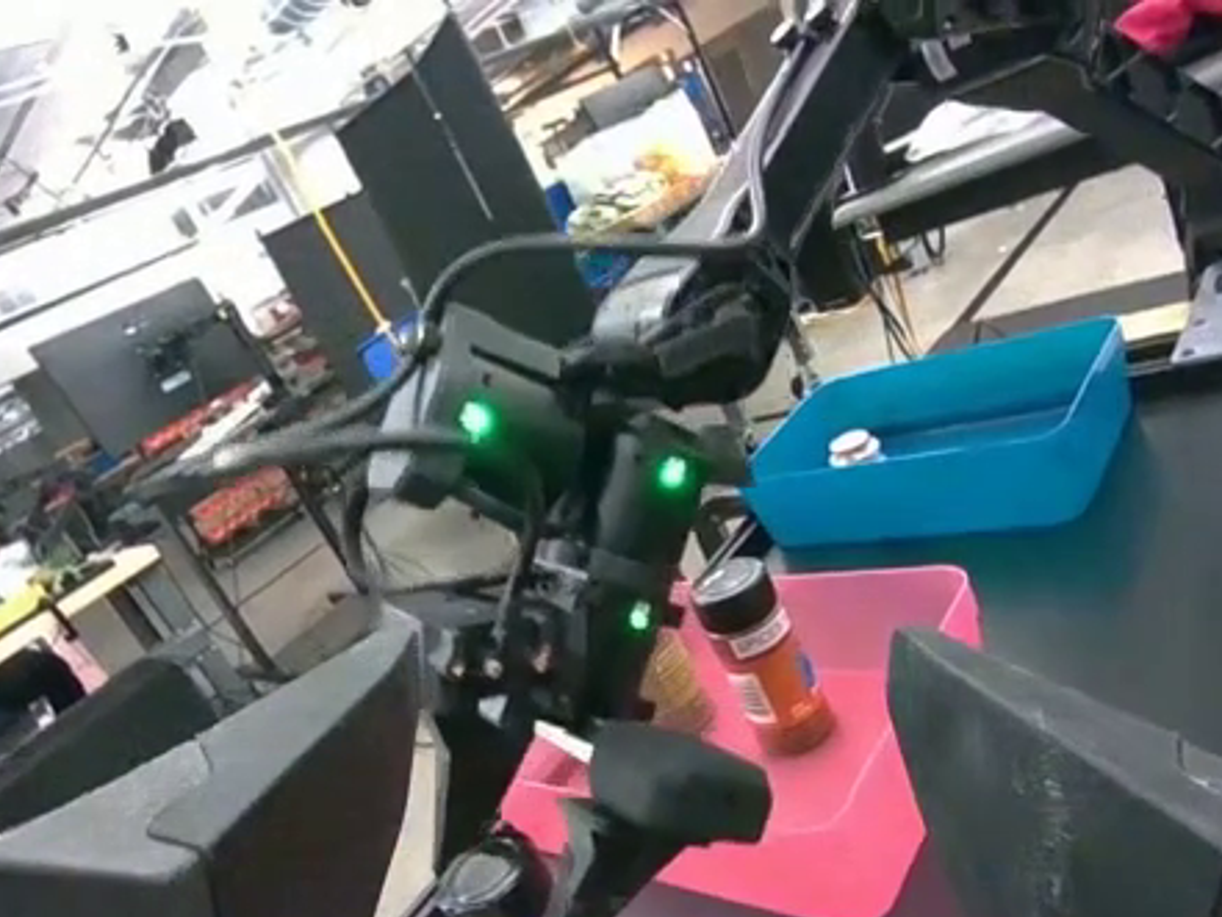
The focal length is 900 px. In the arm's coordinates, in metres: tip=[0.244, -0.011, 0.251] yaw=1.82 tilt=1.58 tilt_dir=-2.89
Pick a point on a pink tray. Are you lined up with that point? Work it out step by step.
Pink tray: at (824, 874)
Going straight down, the gripper lands: below the picture
Error right in the picture ≈ -0.001 m
Error up in the picture ≈ 0.200 m
Picture right, in the arm's axes = (cos(yaw), sin(yaw)) = (cos(1.82), sin(1.82)) = (-0.247, 0.969)
Picture up, in the arm's axes = (-sin(yaw), cos(yaw)) = (-0.969, -0.247)
Move = error right × picture right + error up × picture up = -0.001 × (-0.247, 0.969) + 0.200 × (-0.969, -0.247) = (-0.194, -0.050) m
New position = tip + move = (0.244, -0.011) + (-0.194, -0.050) = (0.050, -0.061) m
Distance to move = √((-0.194)² + (-0.050)²) = 0.200 m
Lined up (within 0.02 m)? 0.200 ≥ 0.02, so no
